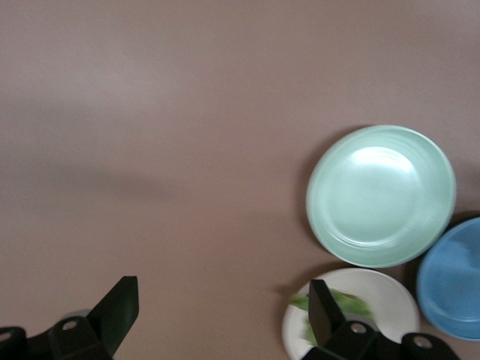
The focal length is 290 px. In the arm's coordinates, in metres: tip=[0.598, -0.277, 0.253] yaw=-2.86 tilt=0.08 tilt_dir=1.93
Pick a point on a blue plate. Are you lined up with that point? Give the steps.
Blue plate: at (448, 274)
Going straight down, the gripper lands at: (233, 198)
Offset right in the image: about 0.316 m
Offset up in the image: about -0.123 m
Image right, in the arm's axes = (cos(yaw), sin(yaw)) = (cos(-2.86), sin(-2.86)) = (-0.961, -0.278)
Image up, in the arm's axes = (-sin(yaw), cos(yaw)) = (0.278, -0.961)
Move = offset right * image right + offset up * image up = 0.316 * (-0.961, -0.278) + (-0.123) * (0.278, -0.961) = (-0.338, 0.030) m
New position = tip + move = (0.598, -0.277) + (-0.338, 0.030) = (0.260, -0.247) m
Length of the move = sqrt((-0.338)^2 + 0.030^2) = 0.339 m
Lined up (within 0.02 m)? 0.339 >= 0.02, so no
